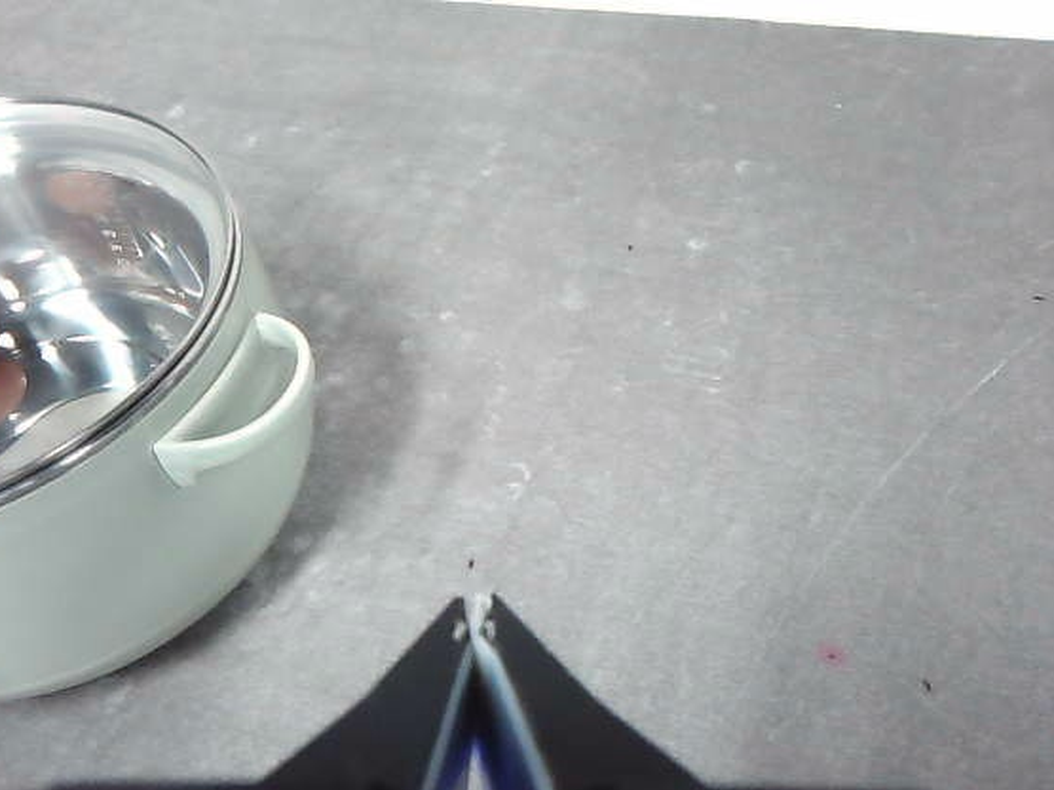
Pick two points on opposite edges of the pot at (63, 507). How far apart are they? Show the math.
Real span ≈ 24.7 cm
Edge pixels: (79, 680), (88, 105)
Span in pixels = √((88 - 79)² + (680 - 105)²) = 575 px
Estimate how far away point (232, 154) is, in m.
0.616
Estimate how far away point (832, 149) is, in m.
0.561
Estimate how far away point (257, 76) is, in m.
0.679
